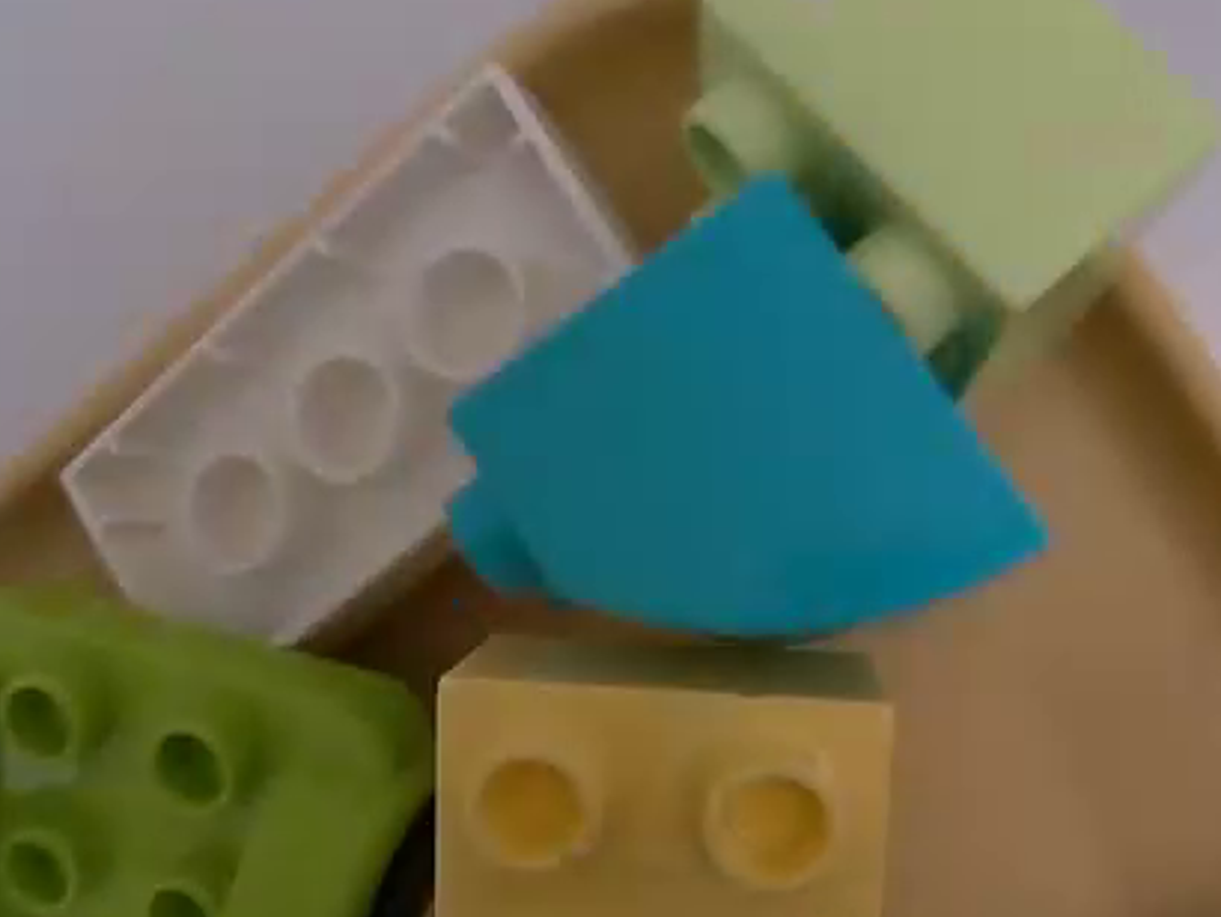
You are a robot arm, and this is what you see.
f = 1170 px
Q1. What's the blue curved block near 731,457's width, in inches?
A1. 1.2 in.

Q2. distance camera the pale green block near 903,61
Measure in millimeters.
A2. 81 mm.

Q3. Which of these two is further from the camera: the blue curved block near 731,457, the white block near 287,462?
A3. The white block.

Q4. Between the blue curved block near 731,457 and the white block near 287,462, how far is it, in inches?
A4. 2.0 in.

